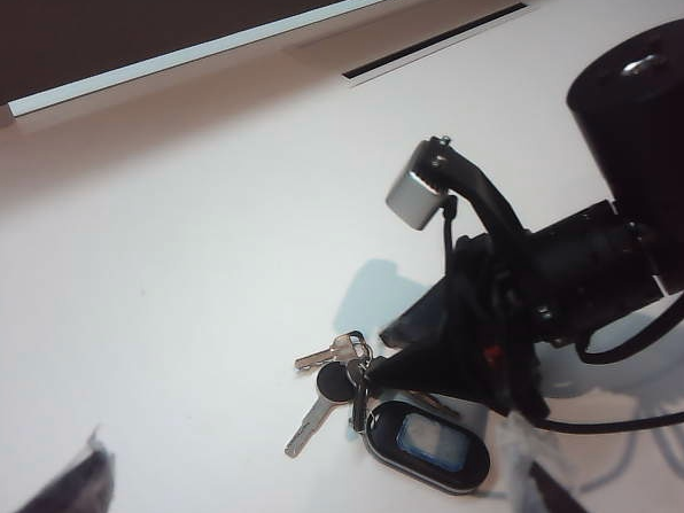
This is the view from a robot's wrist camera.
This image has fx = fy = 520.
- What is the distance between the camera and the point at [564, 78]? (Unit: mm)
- 618 millimetres.
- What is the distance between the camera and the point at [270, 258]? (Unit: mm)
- 392 millimetres.
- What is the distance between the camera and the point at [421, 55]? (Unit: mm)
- 640 millimetres.
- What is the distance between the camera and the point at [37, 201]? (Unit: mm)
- 423 millimetres.
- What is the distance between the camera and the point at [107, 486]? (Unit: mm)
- 274 millimetres.
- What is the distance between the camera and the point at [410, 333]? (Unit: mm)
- 321 millimetres.
